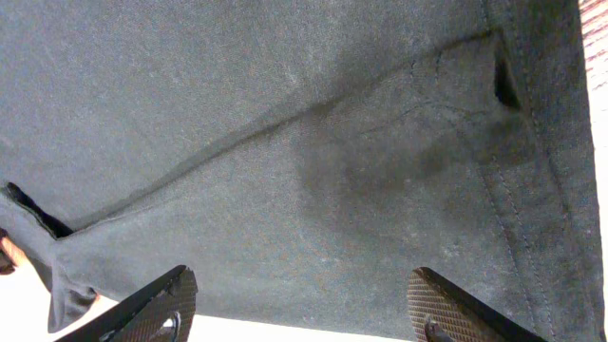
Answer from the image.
How much should the claw move across and up or down to aim at the grey cloth at (302, 146), in inches? 0.0 in right, 1.0 in up
how far ahead of the gripper tips is the grey cloth at (302, 146) along its axis
(in inches) About 2.1 in
